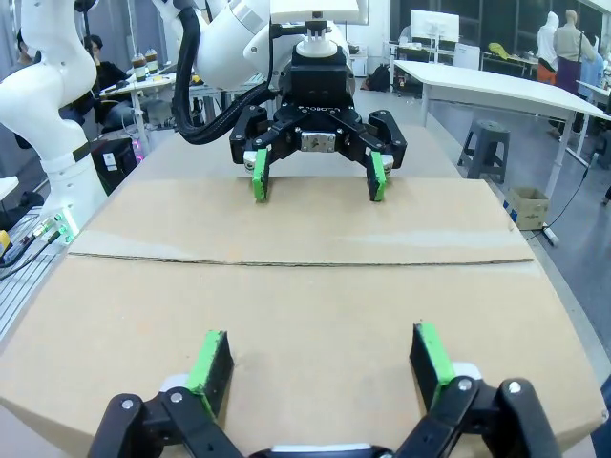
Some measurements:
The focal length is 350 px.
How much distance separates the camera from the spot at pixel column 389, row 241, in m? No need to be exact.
Around 0.23 meters
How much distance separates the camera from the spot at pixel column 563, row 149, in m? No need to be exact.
Around 1.55 meters
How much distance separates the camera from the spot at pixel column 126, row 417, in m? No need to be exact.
Around 0.08 meters
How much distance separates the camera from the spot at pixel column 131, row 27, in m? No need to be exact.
Around 3.90 meters
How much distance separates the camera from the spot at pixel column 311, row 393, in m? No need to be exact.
Around 0.13 meters
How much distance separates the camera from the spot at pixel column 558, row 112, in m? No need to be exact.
Around 1.25 meters
